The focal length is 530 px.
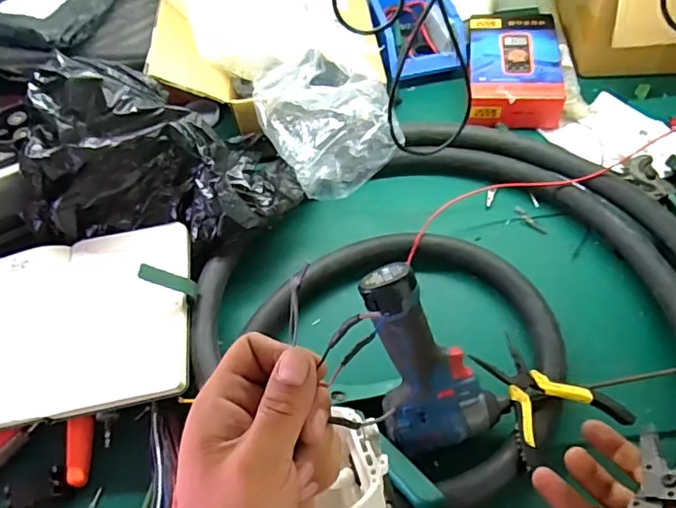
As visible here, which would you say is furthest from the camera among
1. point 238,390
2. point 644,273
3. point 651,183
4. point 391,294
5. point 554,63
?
point 554,63

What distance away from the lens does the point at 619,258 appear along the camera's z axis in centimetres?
65.3

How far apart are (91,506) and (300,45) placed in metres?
0.57

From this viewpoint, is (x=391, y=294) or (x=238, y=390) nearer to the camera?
(x=238, y=390)

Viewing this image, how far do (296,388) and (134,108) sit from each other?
499 millimetres

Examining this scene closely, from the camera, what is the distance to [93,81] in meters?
0.62

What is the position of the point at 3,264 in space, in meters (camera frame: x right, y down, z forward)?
(-0.403, 0.013, 0.644)

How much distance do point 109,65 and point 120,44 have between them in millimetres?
105

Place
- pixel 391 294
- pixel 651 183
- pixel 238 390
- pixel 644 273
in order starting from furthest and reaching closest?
pixel 651 183, pixel 644 273, pixel 391 294, pixel 238 390

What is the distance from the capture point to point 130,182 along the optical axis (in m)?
0.61

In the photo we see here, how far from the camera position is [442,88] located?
83.4cm

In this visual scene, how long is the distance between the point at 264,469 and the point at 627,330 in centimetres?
52.9

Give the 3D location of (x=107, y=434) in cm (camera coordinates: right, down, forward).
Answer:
(-24.5, 19.1, 56.6)

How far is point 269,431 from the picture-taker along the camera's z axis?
22.9 centimetres

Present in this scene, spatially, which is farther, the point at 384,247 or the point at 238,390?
the point at 384,247

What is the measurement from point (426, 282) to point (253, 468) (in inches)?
18.24

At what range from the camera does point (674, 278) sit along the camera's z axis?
585 millimetres

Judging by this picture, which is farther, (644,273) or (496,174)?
(496,174)

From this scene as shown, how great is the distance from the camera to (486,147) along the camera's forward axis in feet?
2.35

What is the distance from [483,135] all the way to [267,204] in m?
0.30

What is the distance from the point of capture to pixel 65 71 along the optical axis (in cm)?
60.2

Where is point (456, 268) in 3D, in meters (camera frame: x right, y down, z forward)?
(0.145, 0.017, 0.650)

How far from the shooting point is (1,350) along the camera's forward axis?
59.5 cm
